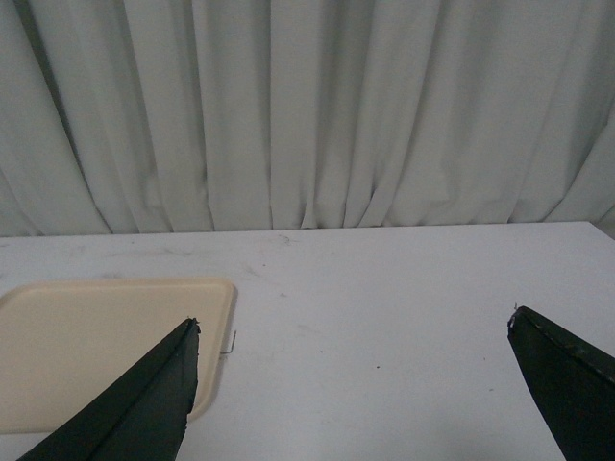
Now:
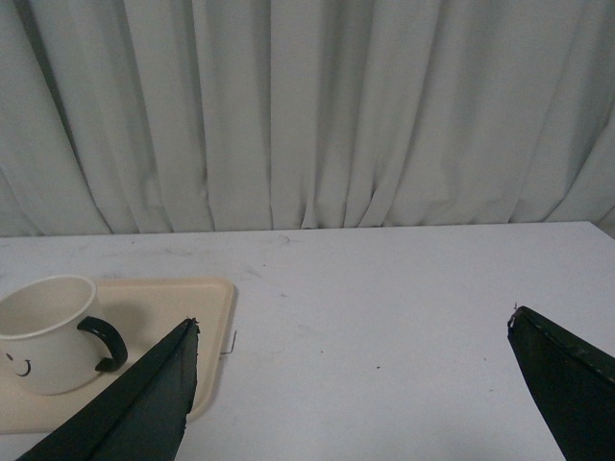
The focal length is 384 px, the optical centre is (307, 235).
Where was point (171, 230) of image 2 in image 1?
[171, 229]
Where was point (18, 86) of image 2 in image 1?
[18, 86]
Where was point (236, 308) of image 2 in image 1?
[236, 308]
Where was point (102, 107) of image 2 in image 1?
[102, 106]
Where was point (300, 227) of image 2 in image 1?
[299, 226]
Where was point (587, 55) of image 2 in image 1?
[586, 55]
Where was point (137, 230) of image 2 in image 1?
[137, 230]
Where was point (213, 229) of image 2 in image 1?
[213, 228]
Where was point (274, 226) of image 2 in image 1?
[274, 226]
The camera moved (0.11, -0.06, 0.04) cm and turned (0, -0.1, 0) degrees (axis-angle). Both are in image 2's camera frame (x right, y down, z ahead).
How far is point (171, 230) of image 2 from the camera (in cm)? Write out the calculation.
Match in image 1: (171, 229)
Lens distortion: small
Without the rotation = (171, 229) rotated by (0, 0.1, 0) degrees = (172, 229)
Disparity in x = 172 − 171 = 1 px, too small to triangulate
Depth ≈ 66.1 cm
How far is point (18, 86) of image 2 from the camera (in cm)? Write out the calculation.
Match in image 1: (18, 86)
Lens distortion: small
Without the rotation = (18, 86) rotated by (0, 0.1, 0) degrees = (19, 86)
Disparity in x = 19 − 18 = 1 px, too small to triangulate
Depth ≈ 49.8 cm
